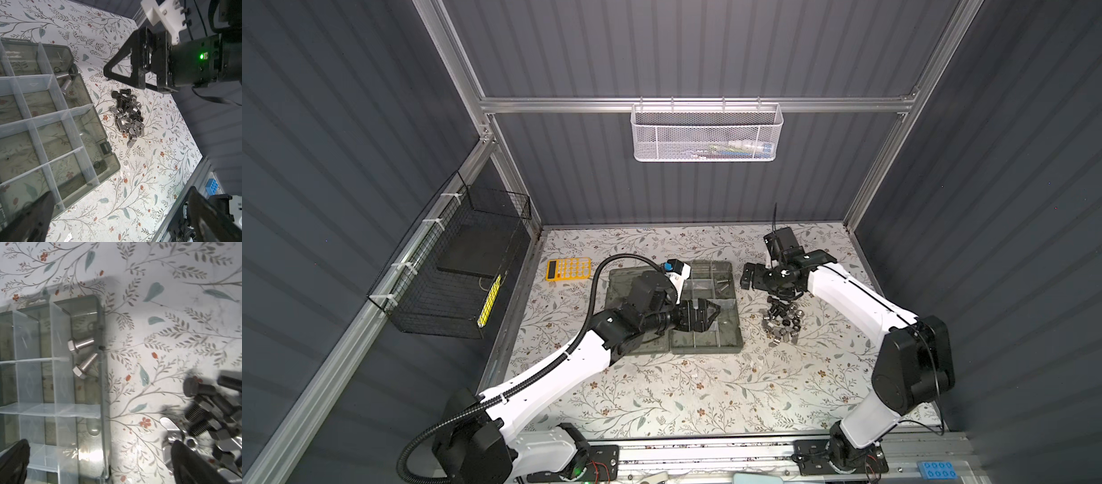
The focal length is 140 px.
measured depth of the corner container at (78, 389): 24.7 centimetres
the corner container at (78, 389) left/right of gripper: left
